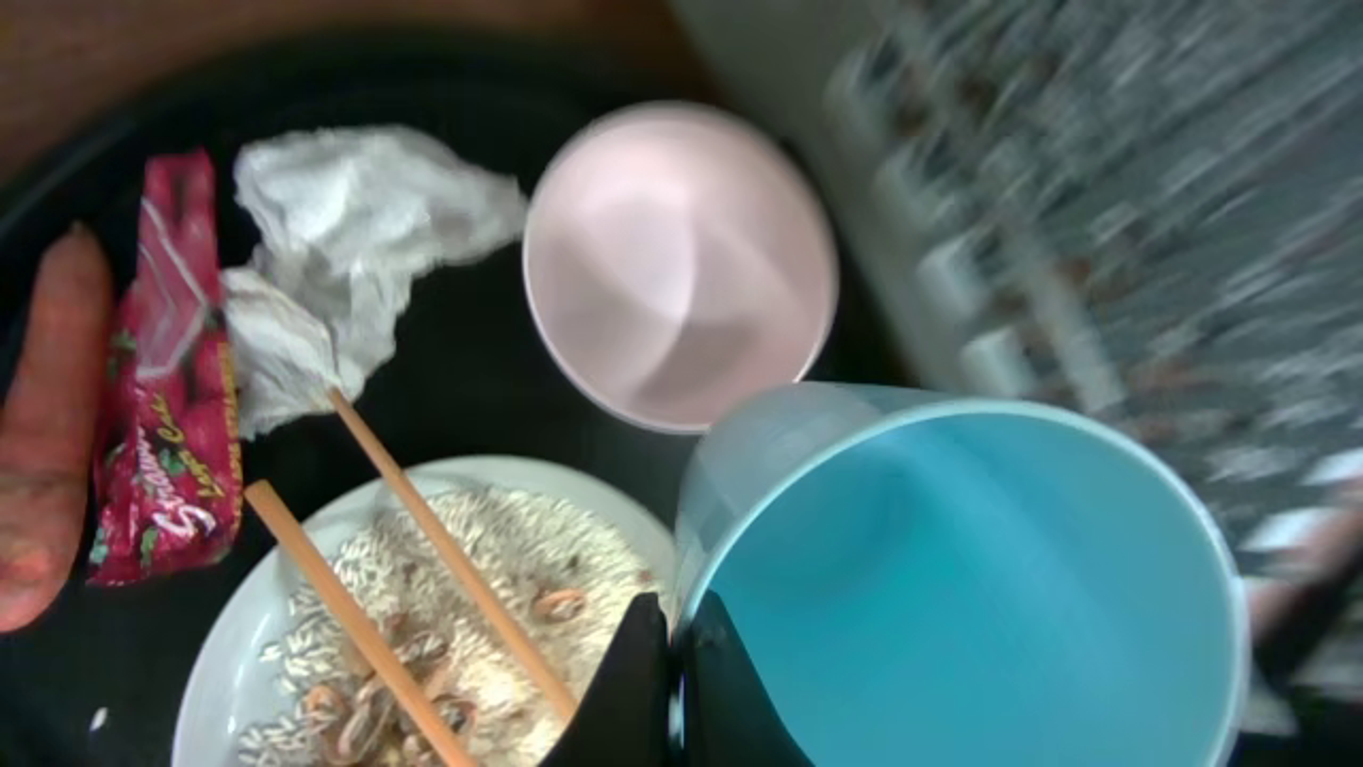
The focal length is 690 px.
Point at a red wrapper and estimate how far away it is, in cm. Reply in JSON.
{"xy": [167, 450], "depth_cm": 21.9}
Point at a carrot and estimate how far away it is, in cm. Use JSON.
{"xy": [50, 414], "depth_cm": 21.2}
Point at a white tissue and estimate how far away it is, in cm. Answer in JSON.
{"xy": [371, 205], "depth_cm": 25.1}
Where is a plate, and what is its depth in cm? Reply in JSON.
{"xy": [235, 699], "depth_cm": 23.1}
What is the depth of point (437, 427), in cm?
26.8
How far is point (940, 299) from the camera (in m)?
0.285
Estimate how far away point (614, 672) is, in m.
0.071
